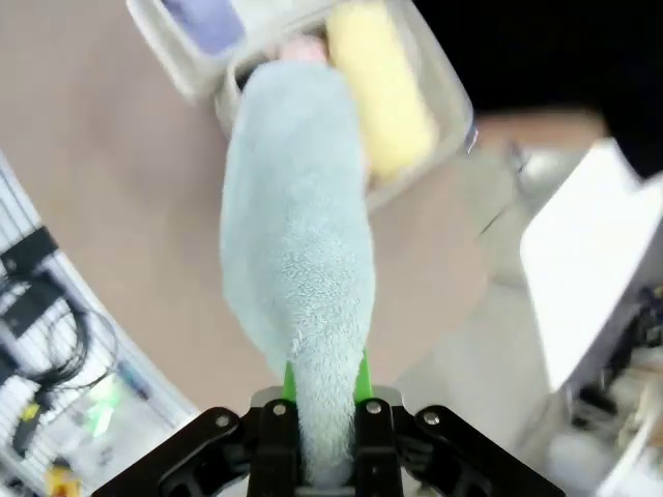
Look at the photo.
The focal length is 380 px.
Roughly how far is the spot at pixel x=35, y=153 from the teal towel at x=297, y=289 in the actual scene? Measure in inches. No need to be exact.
20 inches

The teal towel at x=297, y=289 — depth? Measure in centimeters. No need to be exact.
14 centimeters

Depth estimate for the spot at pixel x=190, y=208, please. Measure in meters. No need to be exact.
0.49 meters

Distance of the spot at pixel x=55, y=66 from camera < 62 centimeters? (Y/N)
Y

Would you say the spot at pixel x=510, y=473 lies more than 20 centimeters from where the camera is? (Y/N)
N

